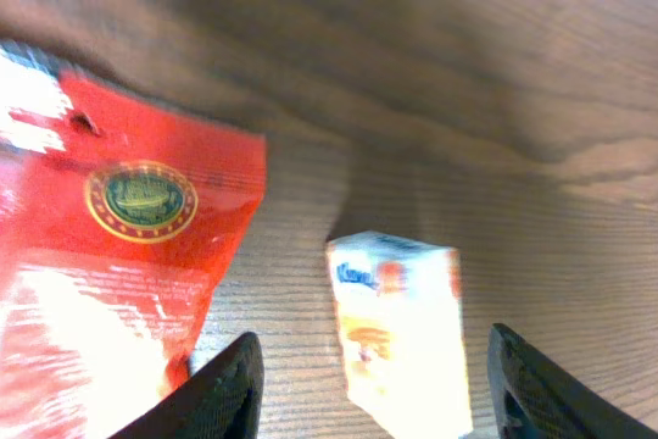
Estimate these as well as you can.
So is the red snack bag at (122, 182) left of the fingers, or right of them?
left

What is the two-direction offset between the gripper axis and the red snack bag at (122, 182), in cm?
left: 7.2 cm, up: 3.3 cm

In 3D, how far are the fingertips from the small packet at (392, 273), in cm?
roughly 3.9 cm

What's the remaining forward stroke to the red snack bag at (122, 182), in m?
roughly 0.037 m

